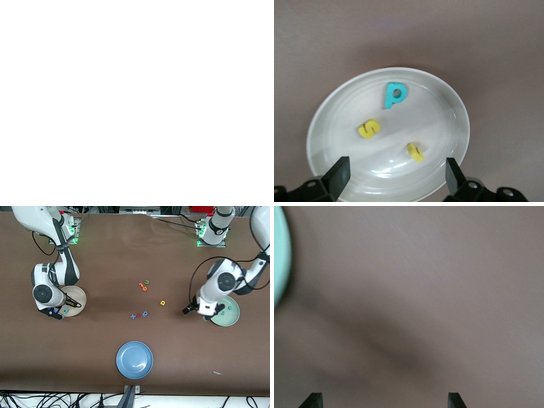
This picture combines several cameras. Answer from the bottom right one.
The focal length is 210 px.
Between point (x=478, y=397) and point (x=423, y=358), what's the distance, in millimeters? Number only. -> 90
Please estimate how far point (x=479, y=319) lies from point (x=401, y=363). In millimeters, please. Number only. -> 106
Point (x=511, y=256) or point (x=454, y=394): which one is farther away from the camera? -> point (x=511, y=256)
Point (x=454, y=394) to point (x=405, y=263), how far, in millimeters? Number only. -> 145
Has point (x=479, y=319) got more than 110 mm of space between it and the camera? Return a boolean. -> true
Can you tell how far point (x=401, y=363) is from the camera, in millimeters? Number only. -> 251
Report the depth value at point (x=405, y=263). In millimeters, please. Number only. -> 234
